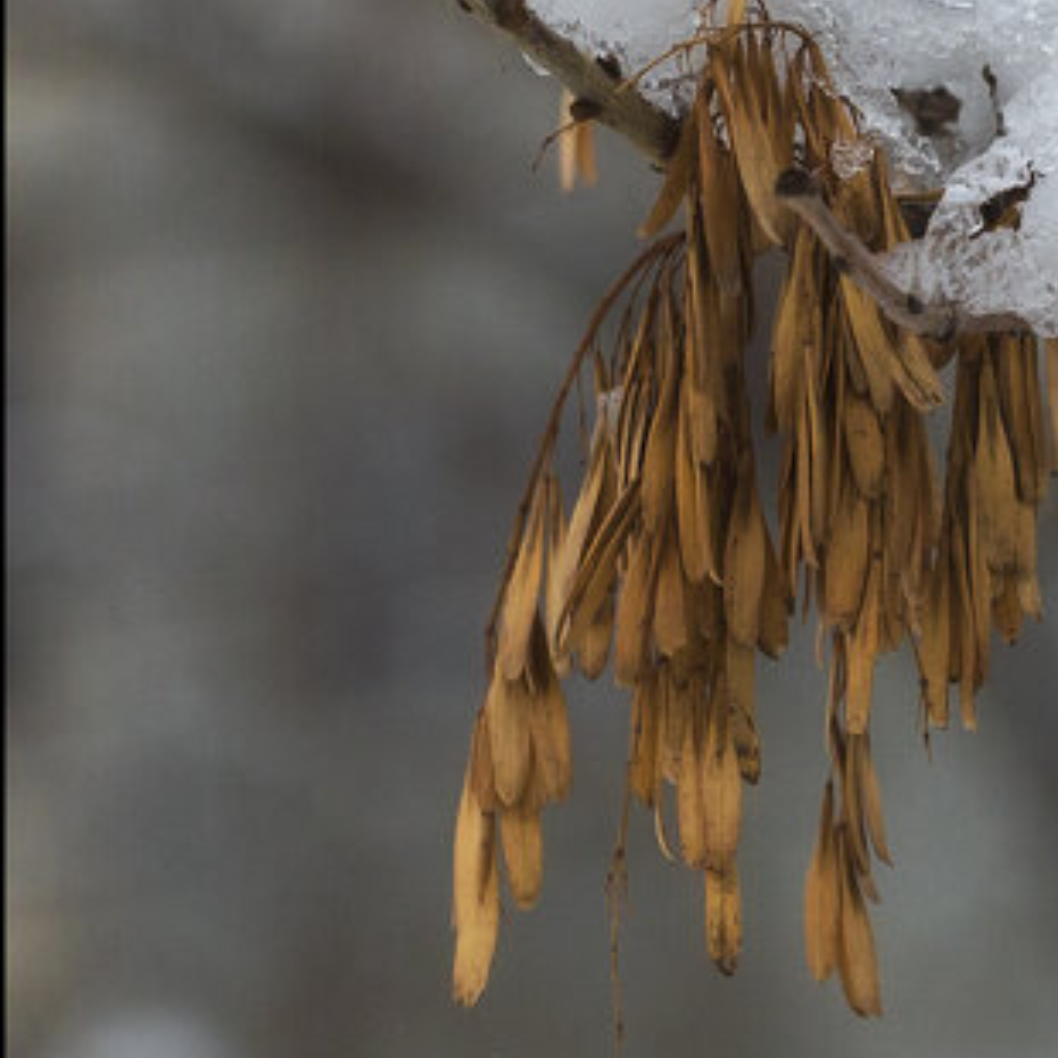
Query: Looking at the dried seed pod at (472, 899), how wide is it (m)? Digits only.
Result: 0.006
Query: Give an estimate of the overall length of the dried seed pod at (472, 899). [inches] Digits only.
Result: 1.2
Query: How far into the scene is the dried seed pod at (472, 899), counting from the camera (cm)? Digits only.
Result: 49.3
